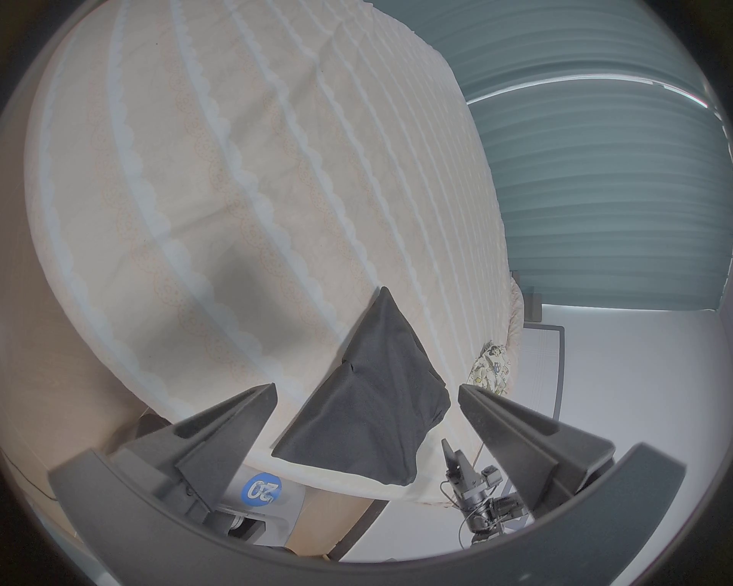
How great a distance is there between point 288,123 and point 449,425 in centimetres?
72.5

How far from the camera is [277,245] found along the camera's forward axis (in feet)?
0.521

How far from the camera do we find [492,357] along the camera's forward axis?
2.036ft

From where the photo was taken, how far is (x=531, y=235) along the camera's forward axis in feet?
4.068

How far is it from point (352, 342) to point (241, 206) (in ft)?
0.544

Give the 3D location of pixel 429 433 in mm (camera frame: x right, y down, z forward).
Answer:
(149, 331, 394)

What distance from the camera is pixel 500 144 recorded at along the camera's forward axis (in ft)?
3.207

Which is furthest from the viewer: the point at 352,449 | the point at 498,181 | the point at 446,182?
the point at 498,181

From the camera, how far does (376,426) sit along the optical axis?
0.227 meters

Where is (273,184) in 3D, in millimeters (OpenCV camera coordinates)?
(-81, -96, 151)

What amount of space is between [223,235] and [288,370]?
0.126 meters

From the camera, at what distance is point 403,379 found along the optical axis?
268mm

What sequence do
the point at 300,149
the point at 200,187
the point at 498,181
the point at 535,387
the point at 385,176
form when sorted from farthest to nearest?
the point at 498,181, the point at 535,387, the point at 385,176, the point at 300,149, the point at 200,187

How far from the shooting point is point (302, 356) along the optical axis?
177 mm

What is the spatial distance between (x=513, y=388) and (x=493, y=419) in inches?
60.85

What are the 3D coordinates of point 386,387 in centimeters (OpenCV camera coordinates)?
(2.5, 11.8, 23.4)

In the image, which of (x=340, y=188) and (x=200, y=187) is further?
(x=340, y=188)

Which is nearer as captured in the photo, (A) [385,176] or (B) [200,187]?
(B) [200,187]

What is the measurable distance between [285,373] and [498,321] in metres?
1.041

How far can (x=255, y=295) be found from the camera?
0.147 metres

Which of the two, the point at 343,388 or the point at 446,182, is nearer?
the point at 343,388

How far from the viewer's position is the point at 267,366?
153mm

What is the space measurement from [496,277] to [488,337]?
301 mm
